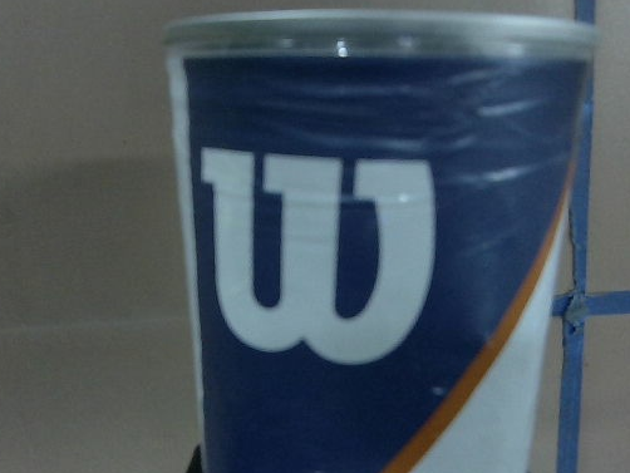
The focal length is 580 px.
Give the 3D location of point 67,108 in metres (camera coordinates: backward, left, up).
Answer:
(-0.188, 0.080, 0.041)

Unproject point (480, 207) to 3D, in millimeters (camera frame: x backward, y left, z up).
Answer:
(-114, -32, 6)

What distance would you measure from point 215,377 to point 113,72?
0.117 metres

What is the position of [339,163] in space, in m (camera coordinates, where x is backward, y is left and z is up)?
(-0.106, -0.004, 0.013)

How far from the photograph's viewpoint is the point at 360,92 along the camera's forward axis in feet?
0.343

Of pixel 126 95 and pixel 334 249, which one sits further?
pixel 126 95

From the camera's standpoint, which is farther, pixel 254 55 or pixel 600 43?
pixel 600 43

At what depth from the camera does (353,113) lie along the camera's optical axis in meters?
0.105

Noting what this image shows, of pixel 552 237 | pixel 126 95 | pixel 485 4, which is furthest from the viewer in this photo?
pixel 485 4

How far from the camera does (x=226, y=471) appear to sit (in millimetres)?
118

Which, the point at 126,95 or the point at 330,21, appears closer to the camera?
the point at 330,21

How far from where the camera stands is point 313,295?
0.108 meters

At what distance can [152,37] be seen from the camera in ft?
0.629

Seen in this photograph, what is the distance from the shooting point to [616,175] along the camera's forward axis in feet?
0.781

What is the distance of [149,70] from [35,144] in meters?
0.044

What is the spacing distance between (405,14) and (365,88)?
4.53 inches

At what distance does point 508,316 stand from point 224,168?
2.66 inches

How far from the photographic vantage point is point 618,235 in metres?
0.241

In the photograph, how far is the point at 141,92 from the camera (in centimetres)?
19.2

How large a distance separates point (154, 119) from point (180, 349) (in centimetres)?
8.0

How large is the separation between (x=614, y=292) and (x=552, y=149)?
13.6 centimetres

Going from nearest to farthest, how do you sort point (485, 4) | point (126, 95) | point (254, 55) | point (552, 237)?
point (254, 55), point (552, 237), point (126, 95), point (485, 4)

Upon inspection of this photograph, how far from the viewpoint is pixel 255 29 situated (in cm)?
11.6
